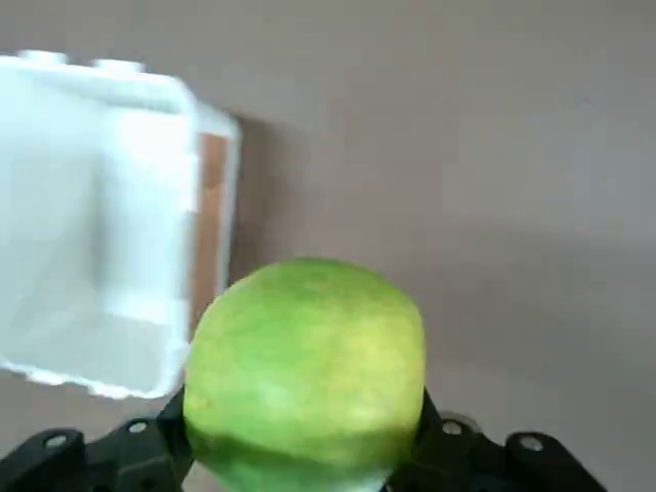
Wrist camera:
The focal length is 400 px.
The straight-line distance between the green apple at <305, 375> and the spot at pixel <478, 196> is two hundred seventy-three millimetres.
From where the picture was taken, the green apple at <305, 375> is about ninety-four millimetres away.
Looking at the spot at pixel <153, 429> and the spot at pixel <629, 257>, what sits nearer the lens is the spot at pixel <153, 429>.
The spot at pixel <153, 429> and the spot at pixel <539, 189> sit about three hundred nineteen millimetres from each other.
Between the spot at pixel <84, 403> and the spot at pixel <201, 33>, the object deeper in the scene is the spot at pixel <84, 403>.
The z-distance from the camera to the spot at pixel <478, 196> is three hundred twenty-four millimetres.
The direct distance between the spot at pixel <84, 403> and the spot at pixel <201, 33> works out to three hundred eighty-four millimetres.
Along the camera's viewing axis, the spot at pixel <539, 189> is three hundred seventeen millimetres out.
